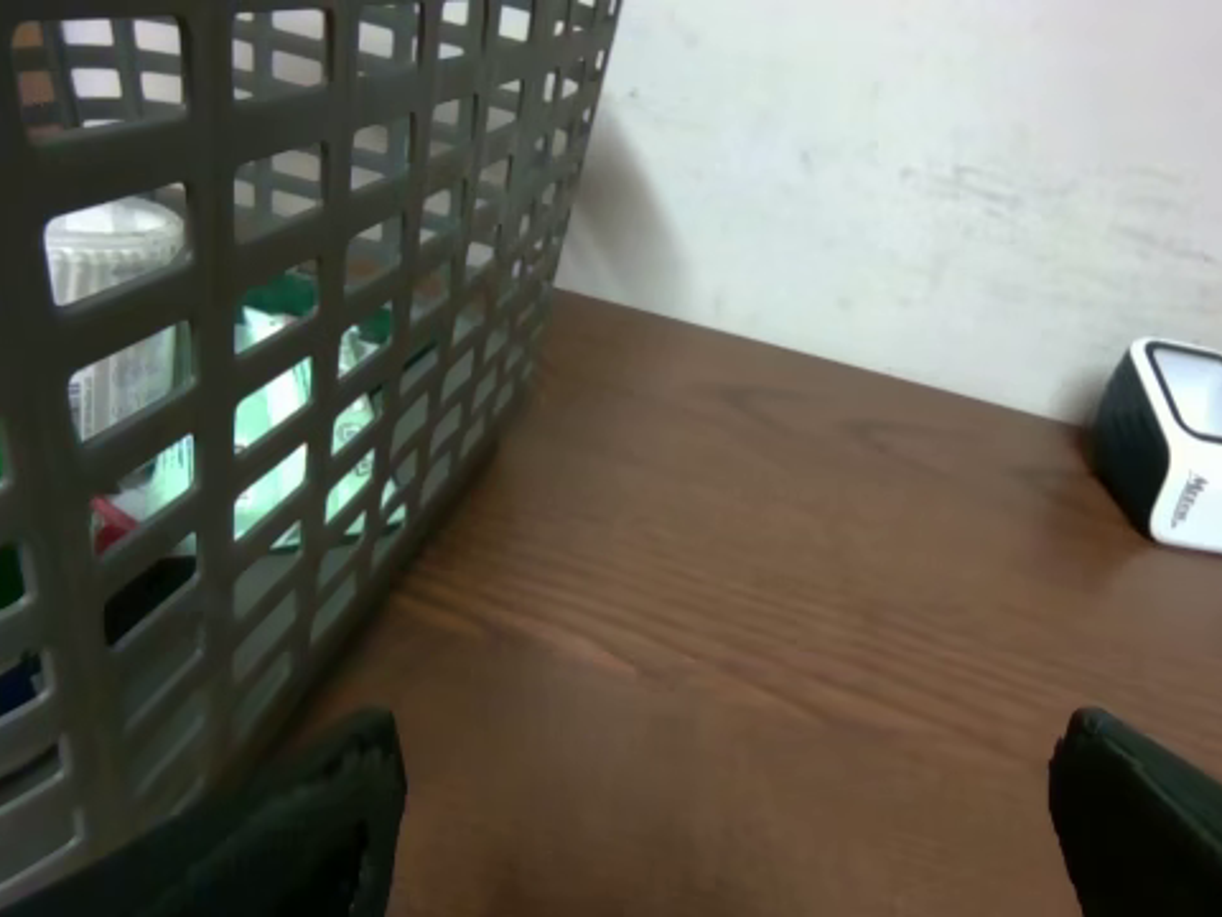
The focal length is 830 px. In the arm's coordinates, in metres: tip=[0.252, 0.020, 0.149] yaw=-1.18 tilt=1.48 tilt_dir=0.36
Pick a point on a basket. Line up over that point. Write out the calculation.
Basket: at (350, 136)
Going straight down, the gripper lands: below the picture
Gap right in the picture ≈ -0.080 m
Gap up in the picture ≈ 0.105 m
Picture right, in the arm's axes = (cos(yaw), sin(yaw)) = (cos(-1.18), sin(-1.18)) = (0.381, -0.925)
Picture up, in the arm's axes = (-sin(yaw), cos(yaw)) = (0.925, 0.381)
Move = gap right × picture right + gap up × picture up = -0.080 × (0.381, -0.925) + 0.105 × (0.925, 0.381) = (0.067, 0.114) m
New position = tip + move = (0.252, 0.020) + (0.067, 0.114) = (0.319, 0.134) m
Length of the move = √(0.067² + 0.114²) = 0.132 m
Lined up to begin with (within 0.02 m)? 0.132 ≥ 0.02, so no
